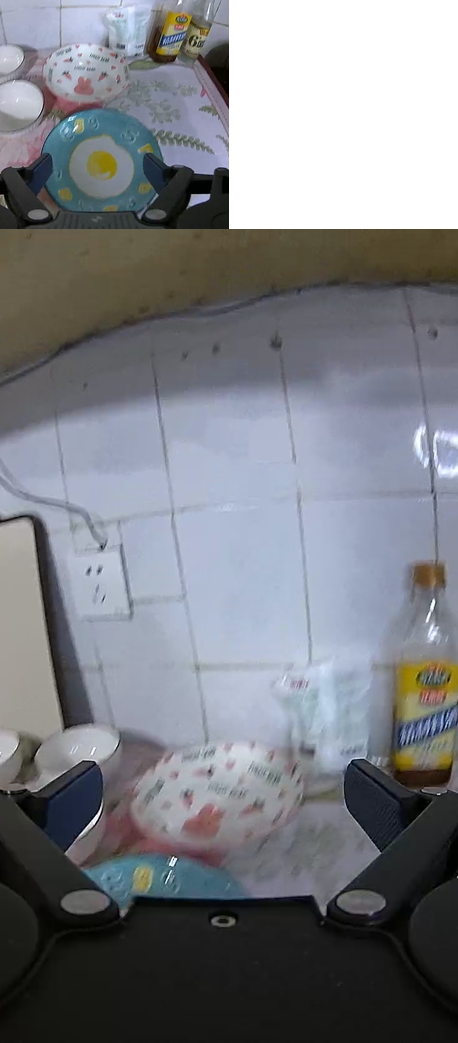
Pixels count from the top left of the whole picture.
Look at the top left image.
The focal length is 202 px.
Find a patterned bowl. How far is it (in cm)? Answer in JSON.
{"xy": [86, 72], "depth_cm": 47.8}
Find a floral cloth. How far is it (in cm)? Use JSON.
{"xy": [179, 104], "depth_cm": 45.2}
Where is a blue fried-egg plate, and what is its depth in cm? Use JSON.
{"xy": [100, 159], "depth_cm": 33.3}
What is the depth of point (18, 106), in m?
0.387
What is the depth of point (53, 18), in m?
0.457
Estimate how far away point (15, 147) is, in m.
0.351
